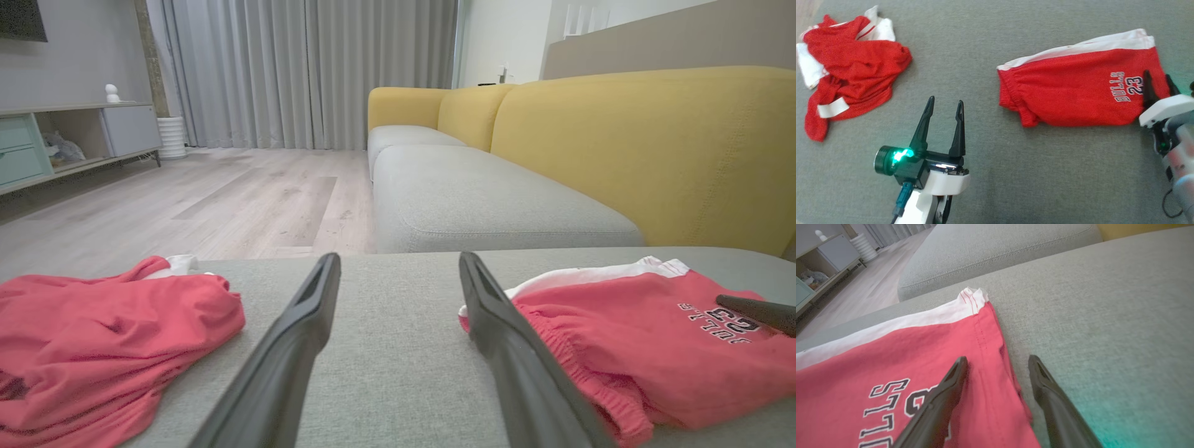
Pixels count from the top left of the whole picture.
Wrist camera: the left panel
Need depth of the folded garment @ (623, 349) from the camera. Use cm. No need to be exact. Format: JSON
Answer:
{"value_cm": 18}
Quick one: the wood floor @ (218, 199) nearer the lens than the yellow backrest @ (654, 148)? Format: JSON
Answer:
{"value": false}
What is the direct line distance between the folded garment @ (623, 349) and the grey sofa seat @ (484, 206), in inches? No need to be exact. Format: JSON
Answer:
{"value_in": 20}
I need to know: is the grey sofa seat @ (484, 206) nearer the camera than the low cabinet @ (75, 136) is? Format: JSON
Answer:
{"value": true}
